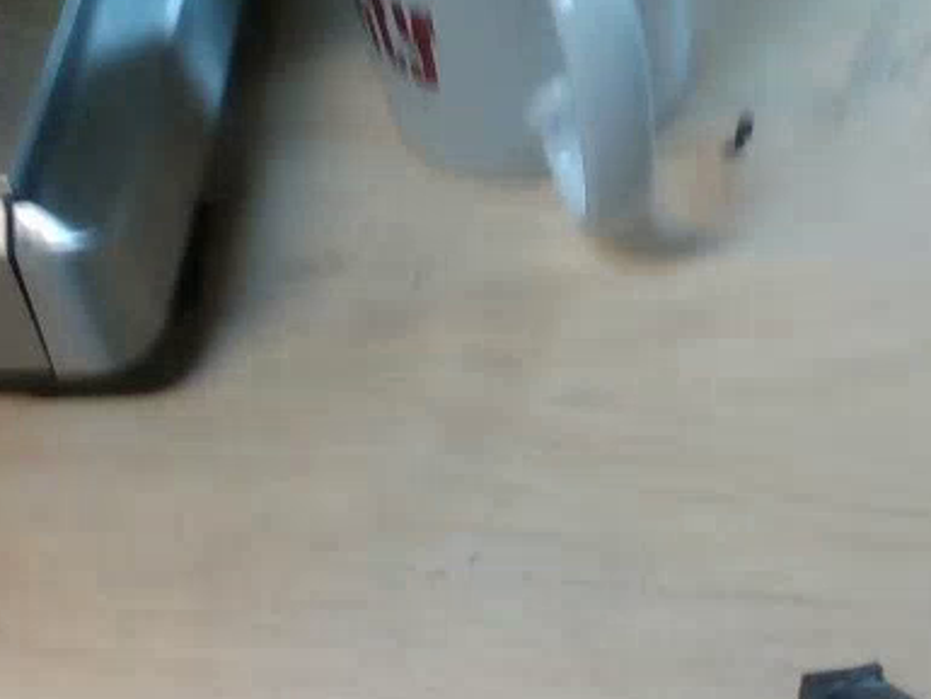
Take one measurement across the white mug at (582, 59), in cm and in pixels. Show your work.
Real span ≈ 7.9 cm
Endpoints: (378, 59), (692, 59)
Apparent span = 692 - 378 = 314 px
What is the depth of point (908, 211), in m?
0.346
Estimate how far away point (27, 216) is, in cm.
32.6
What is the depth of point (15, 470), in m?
0.360
